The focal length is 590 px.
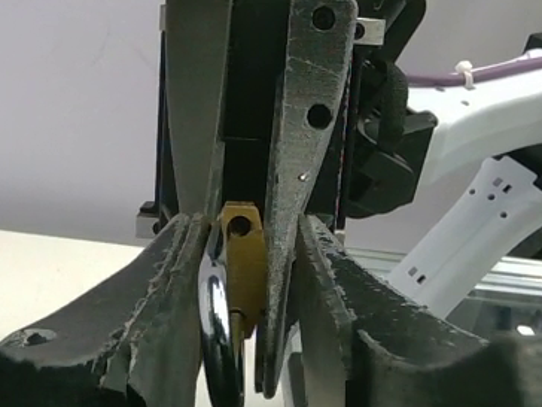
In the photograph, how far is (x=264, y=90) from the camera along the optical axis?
0.653 feet

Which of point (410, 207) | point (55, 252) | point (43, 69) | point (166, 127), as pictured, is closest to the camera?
point (166, 127)

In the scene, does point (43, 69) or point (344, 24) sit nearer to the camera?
point (344, 24)

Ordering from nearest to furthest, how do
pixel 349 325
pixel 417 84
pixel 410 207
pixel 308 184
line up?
pixel 349 325, pixel 308 184, pixel 417 84, pixel 410 207

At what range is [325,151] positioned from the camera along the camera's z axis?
197 mm

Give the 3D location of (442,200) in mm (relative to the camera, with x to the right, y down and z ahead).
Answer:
(243, -6, 839)

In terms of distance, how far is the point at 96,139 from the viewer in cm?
72.5

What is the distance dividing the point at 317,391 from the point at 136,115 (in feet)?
2.155

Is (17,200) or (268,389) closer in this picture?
(268,389)

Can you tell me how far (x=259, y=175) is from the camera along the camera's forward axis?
8.05 inches

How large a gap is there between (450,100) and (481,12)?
0.368 metres

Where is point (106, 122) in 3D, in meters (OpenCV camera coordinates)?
(-0.204, -0.100, 0.713)

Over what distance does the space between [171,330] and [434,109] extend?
1.015 ft

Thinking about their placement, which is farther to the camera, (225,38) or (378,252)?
(378,252)

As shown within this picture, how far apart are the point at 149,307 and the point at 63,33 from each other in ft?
2.077

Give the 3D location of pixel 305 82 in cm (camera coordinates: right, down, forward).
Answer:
(1.1, -3.8, 18.1)

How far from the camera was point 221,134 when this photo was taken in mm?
178

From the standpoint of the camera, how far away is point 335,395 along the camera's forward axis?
0.074 m

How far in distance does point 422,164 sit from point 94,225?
0.561m

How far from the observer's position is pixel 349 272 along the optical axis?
10.4 centimetres

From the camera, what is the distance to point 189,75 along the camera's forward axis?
0.181m

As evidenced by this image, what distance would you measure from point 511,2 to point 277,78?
0.585 meters

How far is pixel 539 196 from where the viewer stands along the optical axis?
1.548 feet
